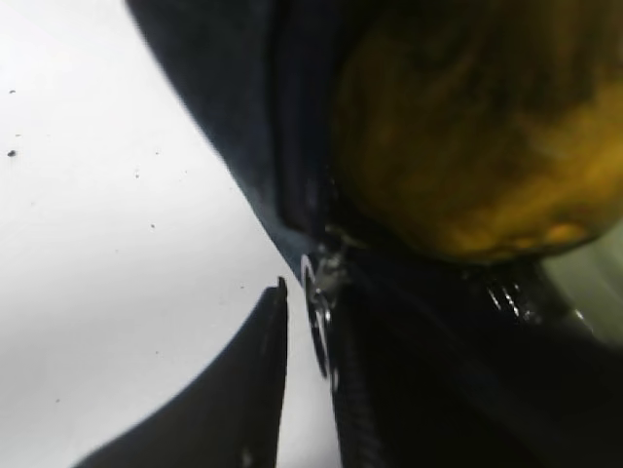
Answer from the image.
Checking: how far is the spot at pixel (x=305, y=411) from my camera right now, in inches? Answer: The depth is 6.5 in.
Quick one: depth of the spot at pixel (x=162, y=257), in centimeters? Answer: Maybe 18.8 cm.
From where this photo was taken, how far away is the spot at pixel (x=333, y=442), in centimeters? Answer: Roughly 16.1 cm.
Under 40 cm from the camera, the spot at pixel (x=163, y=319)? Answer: yes
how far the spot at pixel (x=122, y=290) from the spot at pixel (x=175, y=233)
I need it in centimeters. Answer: Roughly 2.9 cm.
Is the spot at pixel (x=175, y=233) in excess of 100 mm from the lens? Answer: yes
